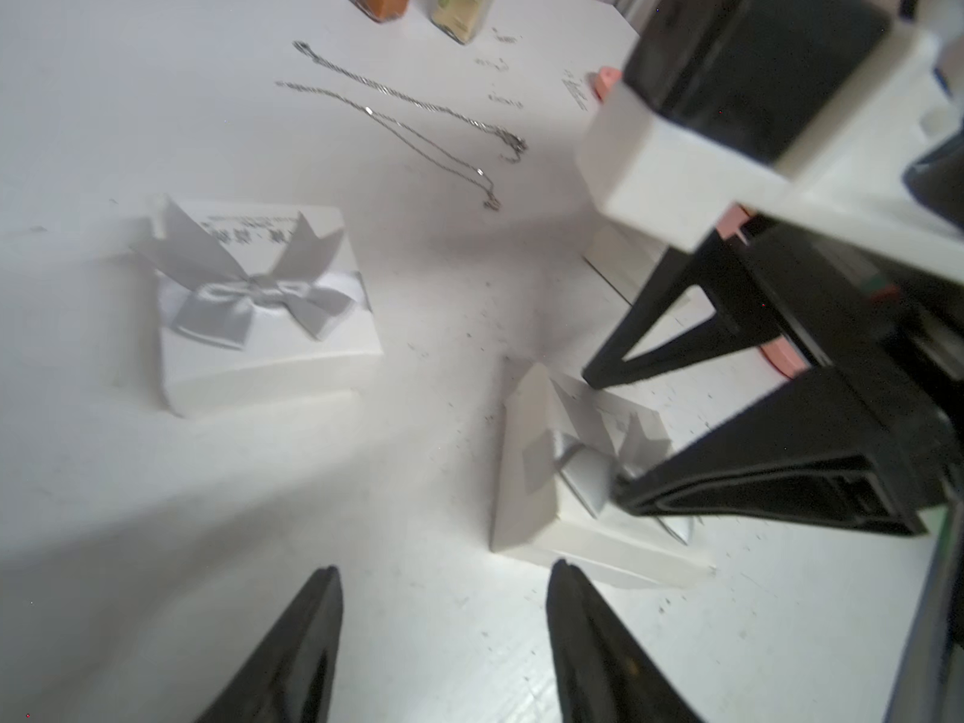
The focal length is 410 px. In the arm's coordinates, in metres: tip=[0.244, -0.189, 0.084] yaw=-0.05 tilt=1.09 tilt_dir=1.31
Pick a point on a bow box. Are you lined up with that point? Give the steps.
Bow box: pixel (263, 305)
Spot straight below the gripper: (370, 603)
Error right in the picture: about -0.058 m
Error up in the picture: about 0.085 m
Picture right, in the arm's axes = (cos(yaw), sin(yaw)) = (cos(-0.05), sin(-0.05)) = (0.999, -0.050)
Picture up, in the arm's axes = (-sin(yaw), cos(yaw)) = (0.050, 0.999)
Move = error right * picture right + error up * picture up = -0.058 * (0.999, -0.050) + 0.085 * (0.050, 0.999) = (-0.054, 0.088) m
New position = tip + move = (0.244, -0.189) + (-0.054, 0.088) = (0.190, -0.101) m
Length of the move = sqrt((-0.054)^2 + 0.088^2) = 0.103 m
Lined up (within 0.02 m)? 0.103 >= 0.02, so no
